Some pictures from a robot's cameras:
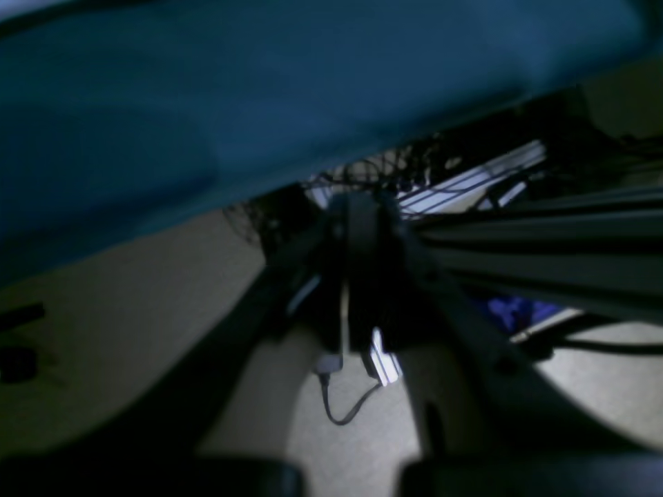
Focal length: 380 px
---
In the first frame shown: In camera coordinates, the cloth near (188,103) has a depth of 182 mm.
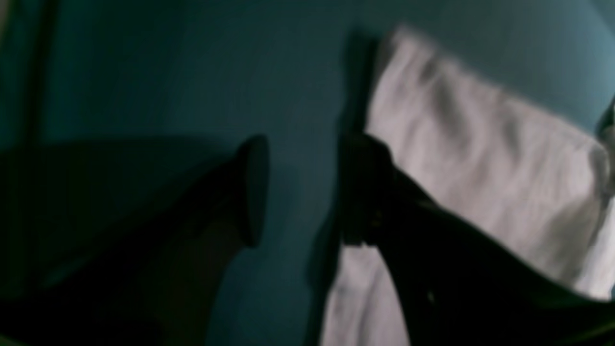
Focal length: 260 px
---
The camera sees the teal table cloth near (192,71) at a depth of 111 mm.
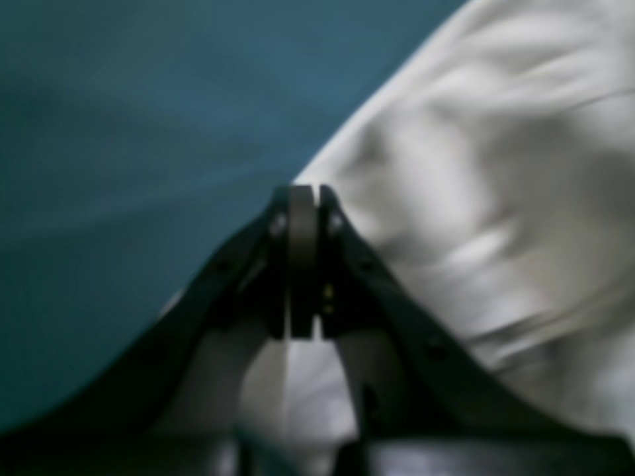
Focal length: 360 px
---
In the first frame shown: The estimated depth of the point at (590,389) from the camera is 1072 mm.
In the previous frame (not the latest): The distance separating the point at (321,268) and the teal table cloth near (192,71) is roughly 121 mm.
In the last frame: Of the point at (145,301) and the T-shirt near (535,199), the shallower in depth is the point at (145,301).
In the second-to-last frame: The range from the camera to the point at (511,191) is 229 mm.
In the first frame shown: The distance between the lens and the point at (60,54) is 171 mm.
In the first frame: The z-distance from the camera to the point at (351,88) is 197 mm.
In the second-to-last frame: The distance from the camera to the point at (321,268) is 153 mm.
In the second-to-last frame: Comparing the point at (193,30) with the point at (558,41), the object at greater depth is the point at (558,41).
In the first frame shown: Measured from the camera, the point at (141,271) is 915 mm away.
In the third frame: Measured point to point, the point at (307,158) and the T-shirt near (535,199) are 123 mm apart.
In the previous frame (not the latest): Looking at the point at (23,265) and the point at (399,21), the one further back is the point at (399,21).
